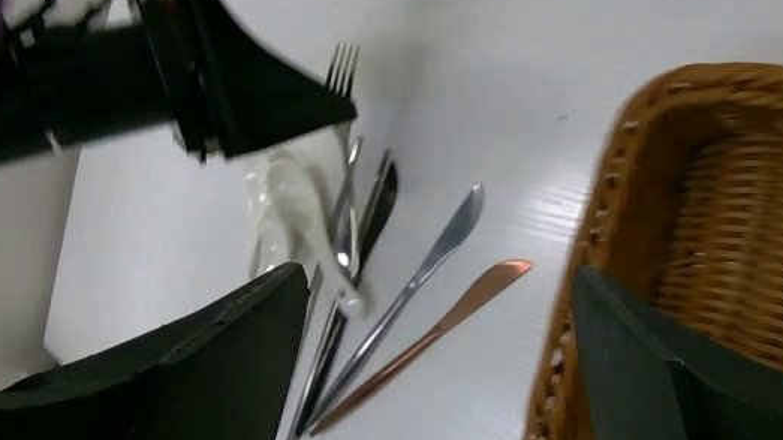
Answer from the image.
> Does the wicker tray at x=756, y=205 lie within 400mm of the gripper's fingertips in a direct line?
Yes
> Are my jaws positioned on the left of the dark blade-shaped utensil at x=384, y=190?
No
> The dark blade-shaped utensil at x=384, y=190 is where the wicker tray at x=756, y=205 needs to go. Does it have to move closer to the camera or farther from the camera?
farther
